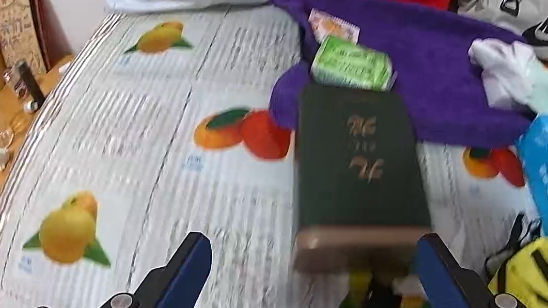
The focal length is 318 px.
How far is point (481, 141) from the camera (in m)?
0.281
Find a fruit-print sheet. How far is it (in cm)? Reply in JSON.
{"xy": [122, 156], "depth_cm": 23.3}
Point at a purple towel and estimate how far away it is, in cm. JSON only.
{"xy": [427, 63], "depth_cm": 35.7}
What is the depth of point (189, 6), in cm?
35.0
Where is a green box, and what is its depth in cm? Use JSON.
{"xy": [356, 167], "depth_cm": 18.4}
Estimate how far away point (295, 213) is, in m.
0.191
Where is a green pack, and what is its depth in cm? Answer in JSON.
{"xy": [352, 63], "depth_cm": 28.5}
